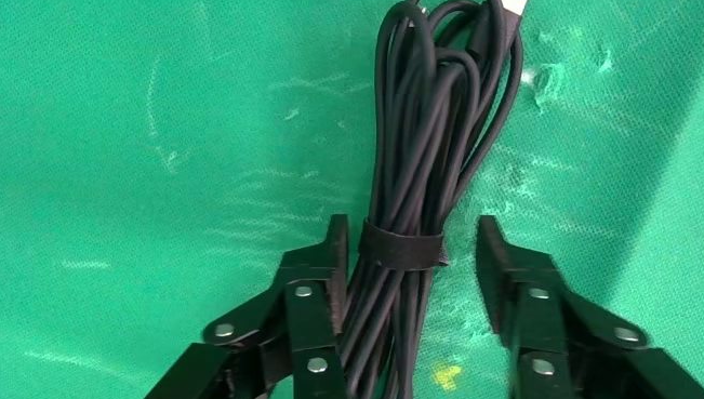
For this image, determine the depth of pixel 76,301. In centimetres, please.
19 centimetres
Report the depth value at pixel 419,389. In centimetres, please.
18 centimetres
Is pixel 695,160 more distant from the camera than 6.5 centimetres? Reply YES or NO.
YES
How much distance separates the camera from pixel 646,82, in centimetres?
16 centimetres
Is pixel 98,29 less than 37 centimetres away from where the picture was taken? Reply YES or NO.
YES
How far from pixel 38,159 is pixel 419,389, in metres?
0.17 metres
